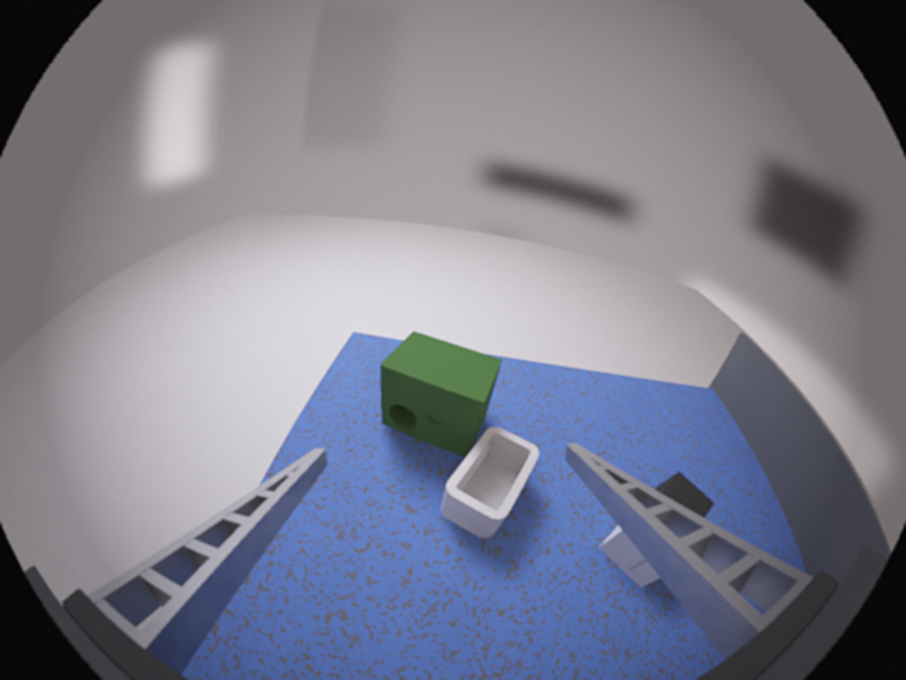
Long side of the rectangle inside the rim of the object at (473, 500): 82 millimetres
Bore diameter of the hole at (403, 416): 37 millimetres
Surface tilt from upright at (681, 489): 58 degrees
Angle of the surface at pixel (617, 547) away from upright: 0 degrees
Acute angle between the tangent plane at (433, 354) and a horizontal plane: 0 degrees
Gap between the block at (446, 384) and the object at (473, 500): 9 millimetres
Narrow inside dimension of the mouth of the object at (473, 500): 44 millimetres
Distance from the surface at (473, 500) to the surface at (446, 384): 114 millimetres
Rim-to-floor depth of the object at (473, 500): 42 millimetres
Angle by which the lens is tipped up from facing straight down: 57 degrees
